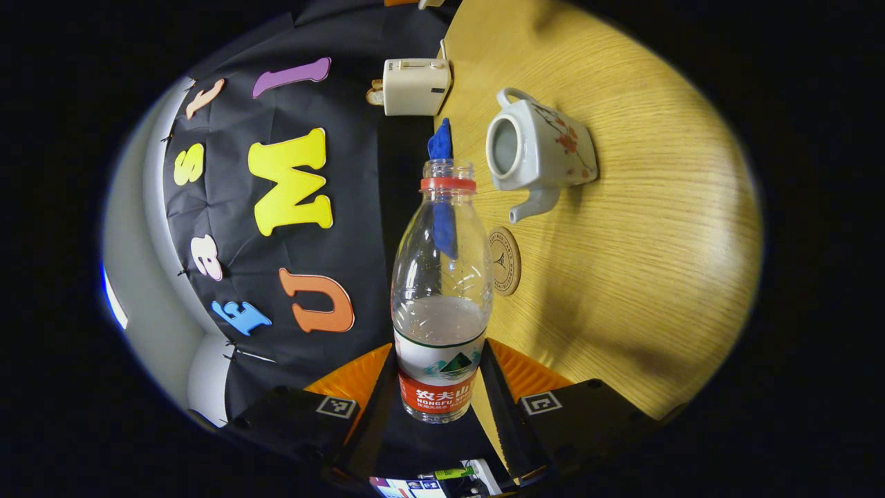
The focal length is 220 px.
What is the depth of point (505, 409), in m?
0.065
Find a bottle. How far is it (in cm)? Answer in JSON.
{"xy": [440, 288], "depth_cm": 10.0}
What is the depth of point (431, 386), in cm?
10.5
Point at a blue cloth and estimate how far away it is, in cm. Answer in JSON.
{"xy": [444, 215], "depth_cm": 10.5}
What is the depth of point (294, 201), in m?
0.572
